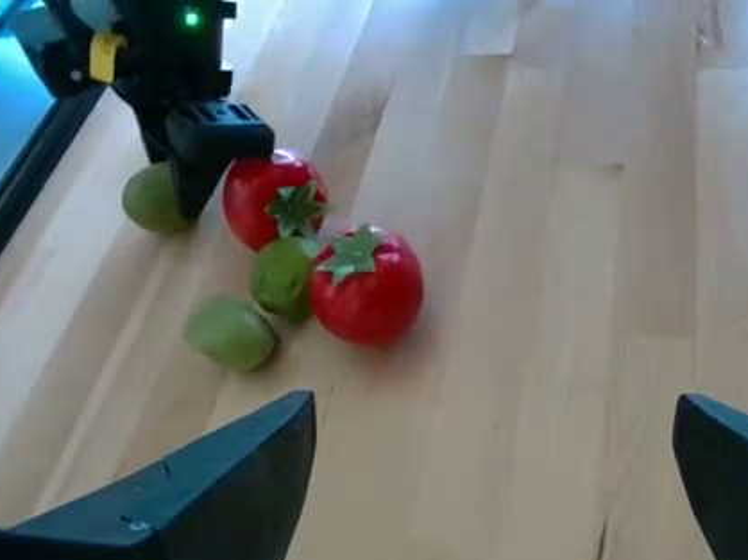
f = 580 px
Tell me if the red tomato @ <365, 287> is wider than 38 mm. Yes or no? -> yes
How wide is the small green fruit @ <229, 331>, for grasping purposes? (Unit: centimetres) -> approximately 5.2 cm
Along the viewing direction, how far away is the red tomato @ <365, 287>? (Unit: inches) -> approximately 12.5 in
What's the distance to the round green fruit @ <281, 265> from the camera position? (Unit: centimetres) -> approximately 35.5 cm
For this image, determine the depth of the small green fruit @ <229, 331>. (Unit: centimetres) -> approximately 34.5 cm
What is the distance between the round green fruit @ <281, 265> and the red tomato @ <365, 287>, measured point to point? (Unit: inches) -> approximately 2.8 in
